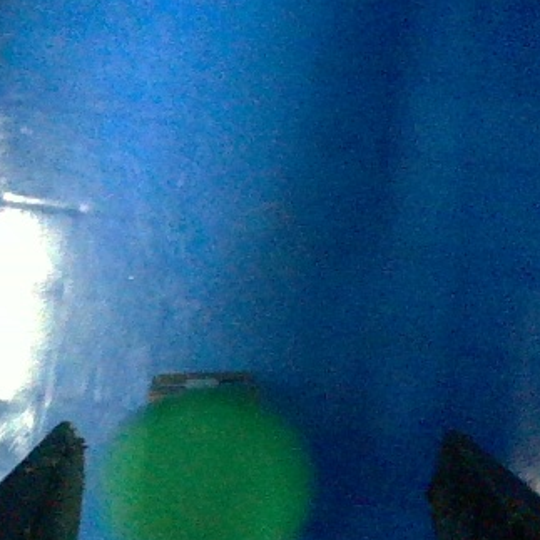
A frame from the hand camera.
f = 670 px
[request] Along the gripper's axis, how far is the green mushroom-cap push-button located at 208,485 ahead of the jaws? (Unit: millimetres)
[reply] Around 5 millimetres
